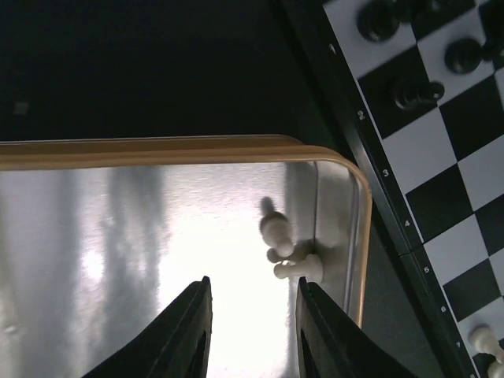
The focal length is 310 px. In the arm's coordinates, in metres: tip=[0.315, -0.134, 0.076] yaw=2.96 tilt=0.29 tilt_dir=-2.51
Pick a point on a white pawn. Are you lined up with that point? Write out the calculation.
White pawn: at (310, 268)
Where the gripper would land: (229, 226)
Error right in the picture ≈ 0.040 m
Error up in the picture ≈ -0.021 m
Picture right, in the arm's axes = (cos(yaw), sin(yaw)) = (cos(2.96), sin(2.96)) = (-0.984, 0.181)
Picture up, in the arm's axes = (-sin(yaw), cos(yaw)) = (-0.181, -0.984)
Move = error right · picture right + error up · picture up = 0.040 · (-0.984, 0.181) + (-0.021) · (-0.181, -0.984) = (-0.036, 0.028) m
Target = tip + move = (0.315, -0.134) + (-0.036, 0.028) = (0.279, -0.106) m
Length of the move = √((-0.036)² + 0.028²) = 0.046 m
Lined up (within 0.02 m)? 0.046 ≥ 0.02, so no
